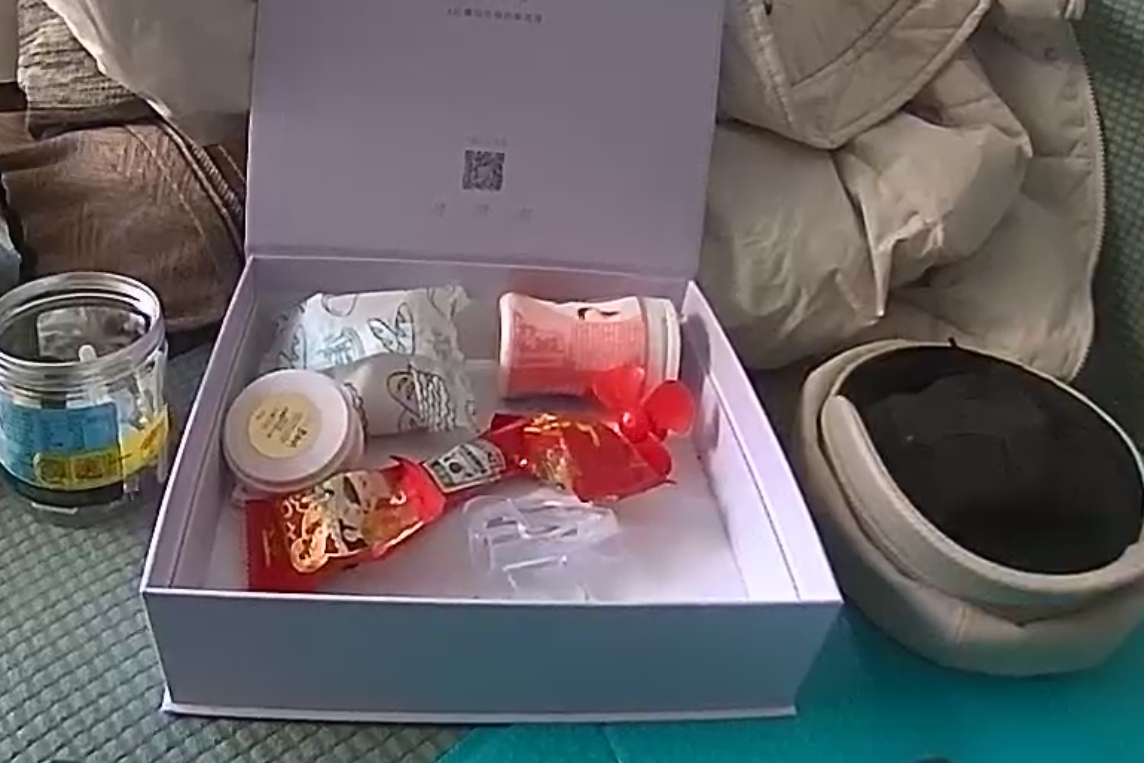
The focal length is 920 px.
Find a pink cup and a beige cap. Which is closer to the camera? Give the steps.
Pink cup: pixel (588, 345), depth ~ 41.1 cm
Beige cap: pixel (990, 509), depth ~ 32.8 cm
Comparison: 32.8 < 41.1
Closer to the camera: beige cap
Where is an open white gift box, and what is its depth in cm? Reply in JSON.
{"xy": [491, 650], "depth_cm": 28.1}
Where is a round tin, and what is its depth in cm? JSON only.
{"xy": [290, 427], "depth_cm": 35.8}
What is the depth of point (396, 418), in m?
0.394
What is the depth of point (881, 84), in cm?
46.4
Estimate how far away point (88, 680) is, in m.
0.296
